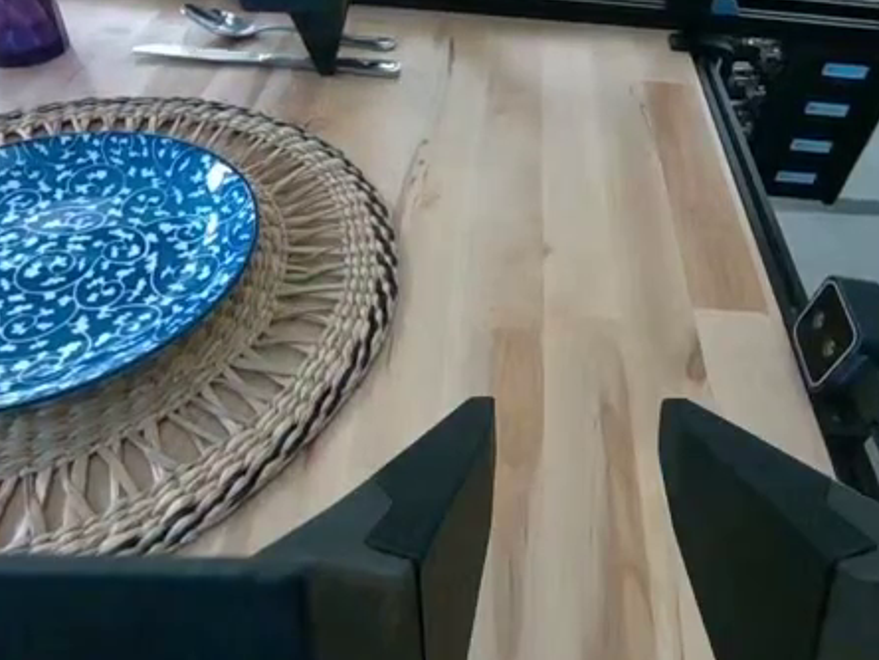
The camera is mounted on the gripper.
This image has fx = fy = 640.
In its own frame, the gripper should go toward the placemat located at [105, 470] by 19.3 cm left and 10.4 cm down.
The lateral shift required before the jaws line up with the plate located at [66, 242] is 27.0 cm left.
The gripper's remaining advance to be level with the plate is 26.1 cm.
